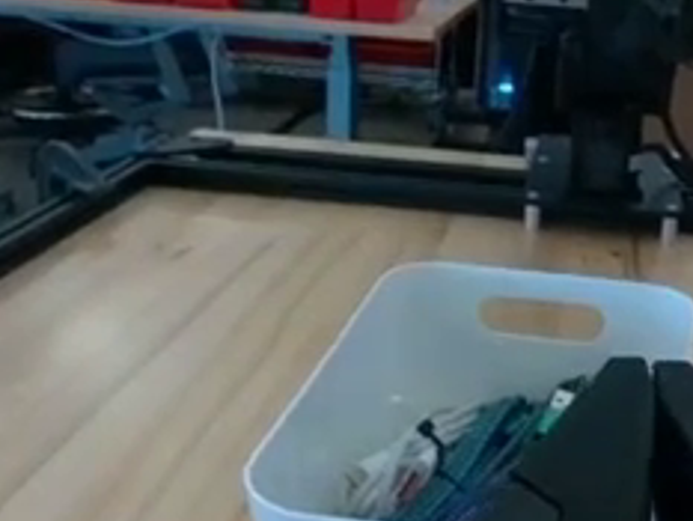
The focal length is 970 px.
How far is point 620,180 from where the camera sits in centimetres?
73.2

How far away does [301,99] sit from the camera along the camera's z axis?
14.010ft

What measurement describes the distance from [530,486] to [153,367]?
0.486 meters

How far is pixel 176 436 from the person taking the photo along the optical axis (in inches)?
18.76

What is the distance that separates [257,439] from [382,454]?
9.7 centimetres

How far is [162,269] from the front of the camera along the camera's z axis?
672 mm

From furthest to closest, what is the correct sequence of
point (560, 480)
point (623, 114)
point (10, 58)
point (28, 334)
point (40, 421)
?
point (10, 58) > point (623, 114) > point (28, 334) > point (40, 421) > point (560, 480)

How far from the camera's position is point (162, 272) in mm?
666

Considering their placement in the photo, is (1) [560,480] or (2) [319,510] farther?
(2) [319,510]

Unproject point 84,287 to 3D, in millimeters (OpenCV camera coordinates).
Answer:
(-155, 16, 647)

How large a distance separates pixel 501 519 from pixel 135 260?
0.639m

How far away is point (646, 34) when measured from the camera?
520 mm

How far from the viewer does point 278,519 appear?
0.277 meters

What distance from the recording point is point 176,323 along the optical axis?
0.596 meters

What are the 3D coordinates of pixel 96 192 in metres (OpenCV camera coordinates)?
(-0.178, -0.051, 0.774)

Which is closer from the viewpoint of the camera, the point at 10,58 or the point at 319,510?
the point at 319,510

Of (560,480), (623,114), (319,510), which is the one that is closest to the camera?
(560,480)

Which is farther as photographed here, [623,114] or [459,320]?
[623,114]

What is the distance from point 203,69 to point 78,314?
330.5cm

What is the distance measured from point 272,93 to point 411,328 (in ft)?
12.999

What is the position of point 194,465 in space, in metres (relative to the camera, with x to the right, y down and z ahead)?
(-0.063, 0.090, 0.451)

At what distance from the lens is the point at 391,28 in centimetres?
228.4
